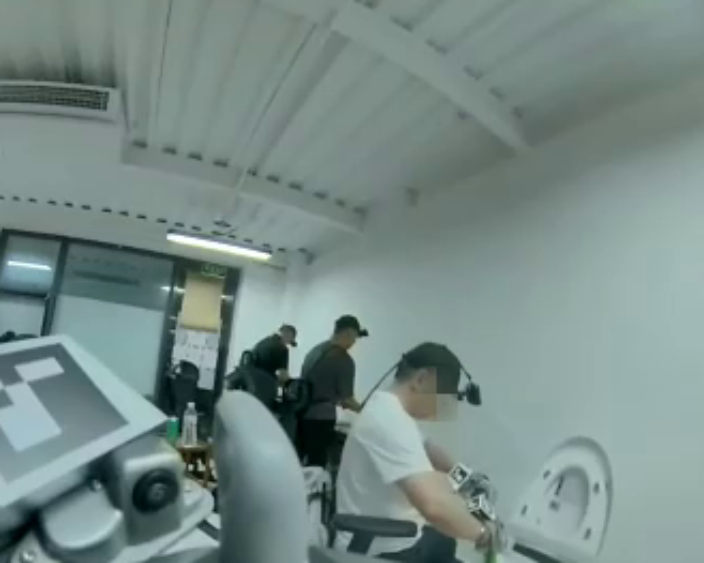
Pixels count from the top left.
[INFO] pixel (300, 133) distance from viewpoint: 2.57 m
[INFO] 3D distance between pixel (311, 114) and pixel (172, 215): 2.36 m
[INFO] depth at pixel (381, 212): 3.45 m
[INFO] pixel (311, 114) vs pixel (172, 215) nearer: Pixel (311, 114)
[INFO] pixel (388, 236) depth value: 3.24 m
